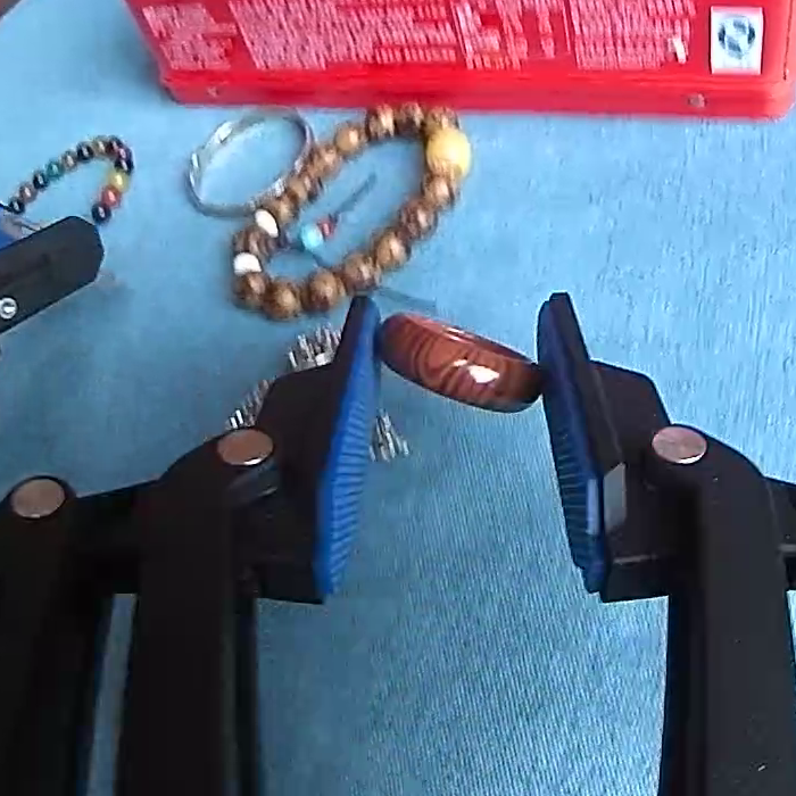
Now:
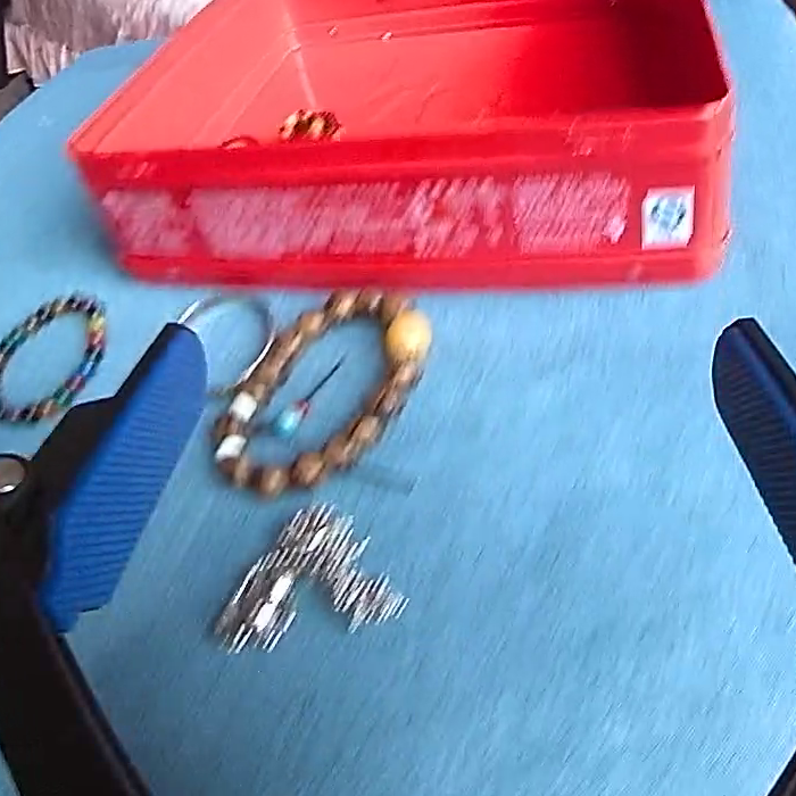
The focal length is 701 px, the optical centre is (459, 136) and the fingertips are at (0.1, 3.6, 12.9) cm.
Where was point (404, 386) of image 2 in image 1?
[437, 203]
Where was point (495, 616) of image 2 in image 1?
[507, 465]
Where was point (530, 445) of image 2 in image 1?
[569, 274]
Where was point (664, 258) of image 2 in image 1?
[731, 89]
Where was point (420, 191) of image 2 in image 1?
out of view
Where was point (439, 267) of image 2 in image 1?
[487, 85]
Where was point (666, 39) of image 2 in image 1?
out of view
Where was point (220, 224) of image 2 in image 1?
[260, 36]
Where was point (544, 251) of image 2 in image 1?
[599, 69]
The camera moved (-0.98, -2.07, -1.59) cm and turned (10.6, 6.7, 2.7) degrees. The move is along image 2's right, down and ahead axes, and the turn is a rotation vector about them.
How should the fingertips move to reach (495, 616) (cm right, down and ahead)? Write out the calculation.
Same point in image 1: (507, 465)
Lens distortion: significant, but it mostly cancels in the depth
Corrected for the turn = (507, 465) rotated by (-10.6, -6.7, -2.7) degrees = (446, 638)
Shift in x = 446 − 495 = -49 px
Pixels from centre = 446 − 459 = -13 px
Depth = (focal length × move right − pixels from centre × move ahead) / shift = (701 × (-0.98) − (-13) × (-1.59)) / (-49) = (-686.98 − 20.67) / (-49) = -707.65 / (-49) = 14.4 cm
Right of the camera ≈ 0.9 cm
Down from the camera ≈ 11.9 cm
Offset = (right, down, depth) − fingertips = (0.9, 11.9, 14.4) − (0.1, 3.6, 12.9) = (0.8, 8.3, 1.5) cm
Would the fingertips close on that exact spot? no
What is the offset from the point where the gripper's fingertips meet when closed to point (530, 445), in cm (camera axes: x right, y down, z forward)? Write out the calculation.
Same point in image 1: (569, 274)
Lens distortion: too large to triangulate
Depth ≈ 18.6 cm
Right of the camera ≈ 2.0 cm
Down from the camera ≈ 8.8 cm
Offset = (right, down, depth) − fingertips = (2.0, 8.8, 18.6) − (0.1, 3.6, 12.9) = (1.9, 5.2, 5.7) cm
Would the fingertips close on that exact spot? no
